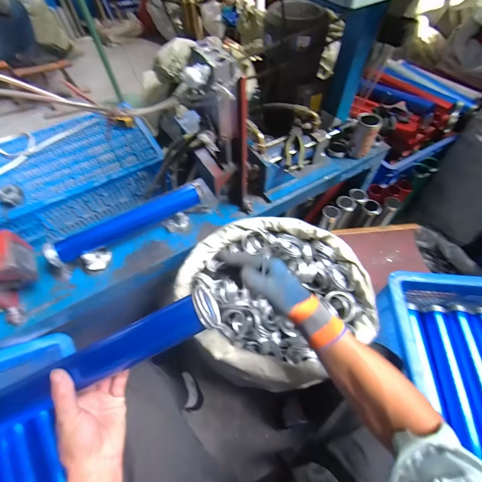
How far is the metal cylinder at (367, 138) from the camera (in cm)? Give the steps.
Edges: (373, 113), (355, 159)
Actual size: about 14.8 cm
Size in pixels = sqrt((373 - 355)^2 + (159 - 113)^2) = 49 px
Focal length: about 250 px
Distance = focal length * actual size / size in pixels = 250 * 14.8 / 49 = 75.5 cm
